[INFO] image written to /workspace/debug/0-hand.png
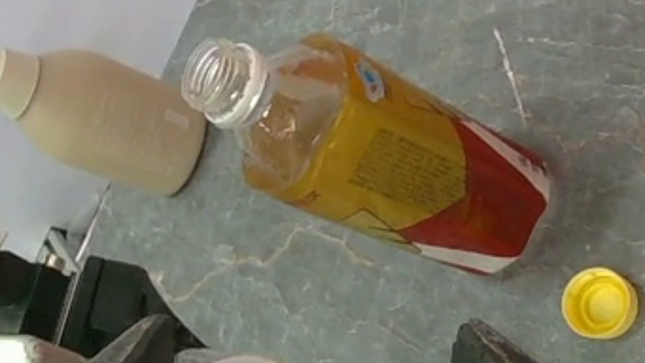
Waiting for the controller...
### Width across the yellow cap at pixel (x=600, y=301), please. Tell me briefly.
Best guess: 3.3 cm.

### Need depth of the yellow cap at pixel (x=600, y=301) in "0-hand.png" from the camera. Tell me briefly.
Roughly 32.2 cm from the viewpoint.

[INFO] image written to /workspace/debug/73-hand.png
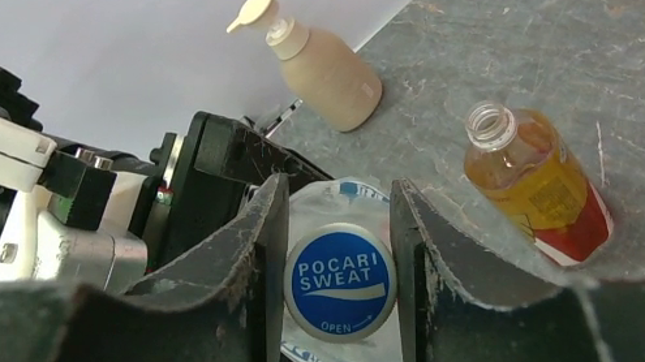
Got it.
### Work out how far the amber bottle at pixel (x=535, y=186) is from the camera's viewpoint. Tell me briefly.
33.7 cm, roughly.

